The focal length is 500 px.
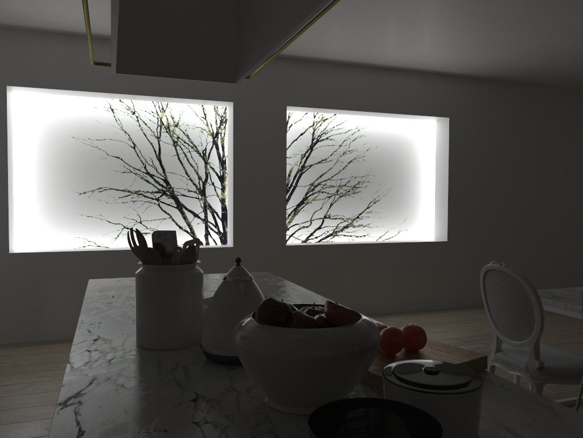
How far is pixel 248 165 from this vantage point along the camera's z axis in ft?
14.6

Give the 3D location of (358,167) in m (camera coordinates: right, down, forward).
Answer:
(0.70, -0.54, 5.27)

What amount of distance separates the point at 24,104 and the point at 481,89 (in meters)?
4.36

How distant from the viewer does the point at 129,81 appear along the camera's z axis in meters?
4.09

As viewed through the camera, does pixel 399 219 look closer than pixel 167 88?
No

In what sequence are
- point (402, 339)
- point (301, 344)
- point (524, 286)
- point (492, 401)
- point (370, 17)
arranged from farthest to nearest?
1. point (370, 17)
2. point (524, 286)
3. point (402, 339)
4. point (492, 401)
5. point (301, 344)

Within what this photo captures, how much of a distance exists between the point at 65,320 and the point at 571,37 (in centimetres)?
454

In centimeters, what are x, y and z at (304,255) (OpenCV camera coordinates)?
(12, 33, 466)

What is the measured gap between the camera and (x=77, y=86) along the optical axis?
156 inches

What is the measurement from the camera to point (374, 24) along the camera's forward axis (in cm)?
367

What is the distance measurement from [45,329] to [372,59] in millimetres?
3569

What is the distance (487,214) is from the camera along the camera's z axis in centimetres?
535

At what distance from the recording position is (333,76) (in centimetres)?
469

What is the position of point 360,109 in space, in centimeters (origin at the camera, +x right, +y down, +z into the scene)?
(65, -104, 480)

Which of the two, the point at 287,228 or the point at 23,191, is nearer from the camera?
the point at 23,191

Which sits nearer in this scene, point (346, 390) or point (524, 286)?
point (346, 390)

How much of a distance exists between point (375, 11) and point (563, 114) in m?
3.35

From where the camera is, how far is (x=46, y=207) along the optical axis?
428cm

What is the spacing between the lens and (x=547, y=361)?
2252mm

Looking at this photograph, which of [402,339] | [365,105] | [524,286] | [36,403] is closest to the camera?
[402,339]

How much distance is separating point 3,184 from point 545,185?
5298 millimetres

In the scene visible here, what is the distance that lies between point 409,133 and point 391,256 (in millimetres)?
1422

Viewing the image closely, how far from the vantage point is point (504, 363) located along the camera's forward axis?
2356 mm
